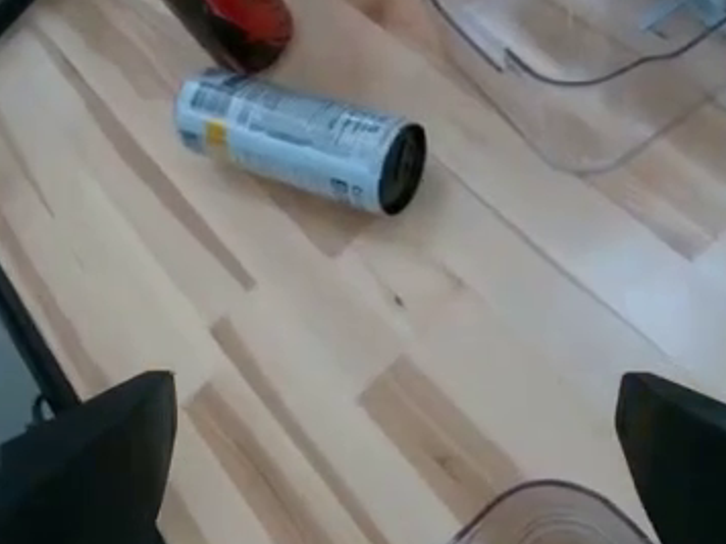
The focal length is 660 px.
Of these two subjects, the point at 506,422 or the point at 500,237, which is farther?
the point at 500,237

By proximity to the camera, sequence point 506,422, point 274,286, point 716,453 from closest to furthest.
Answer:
point 716,453
point 506,422
point 274,286

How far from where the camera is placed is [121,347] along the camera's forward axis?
0.441m

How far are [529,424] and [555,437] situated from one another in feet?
0.047

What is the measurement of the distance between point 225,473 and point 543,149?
0.878ft

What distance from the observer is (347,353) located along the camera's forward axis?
15.27 inches

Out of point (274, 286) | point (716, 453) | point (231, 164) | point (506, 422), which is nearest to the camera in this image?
point (716, 453)

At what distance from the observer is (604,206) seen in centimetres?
36.9

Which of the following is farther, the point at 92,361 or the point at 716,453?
the point at 92,361

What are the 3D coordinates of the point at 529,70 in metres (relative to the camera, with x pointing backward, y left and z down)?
(-0.411, -0.101, -0.123)

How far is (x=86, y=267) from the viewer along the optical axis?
1.554 ft

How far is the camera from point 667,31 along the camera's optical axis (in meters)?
0.390

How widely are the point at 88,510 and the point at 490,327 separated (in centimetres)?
30.9

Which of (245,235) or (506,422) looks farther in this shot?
(245,235)

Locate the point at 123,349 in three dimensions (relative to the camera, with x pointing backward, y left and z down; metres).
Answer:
(-0.440, 0.163, 0.053)

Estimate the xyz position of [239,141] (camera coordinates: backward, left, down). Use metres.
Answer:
(-0.400, 0.075, -0.079)

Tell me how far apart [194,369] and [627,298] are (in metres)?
0.259

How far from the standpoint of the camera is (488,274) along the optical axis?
377 mm

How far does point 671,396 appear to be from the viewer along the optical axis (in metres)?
0.094

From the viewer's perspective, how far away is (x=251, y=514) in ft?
1.228

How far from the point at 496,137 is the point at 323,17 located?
16.6 centimetres

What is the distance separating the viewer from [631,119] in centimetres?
38.0

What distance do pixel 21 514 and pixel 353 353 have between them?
32.7 centimetres
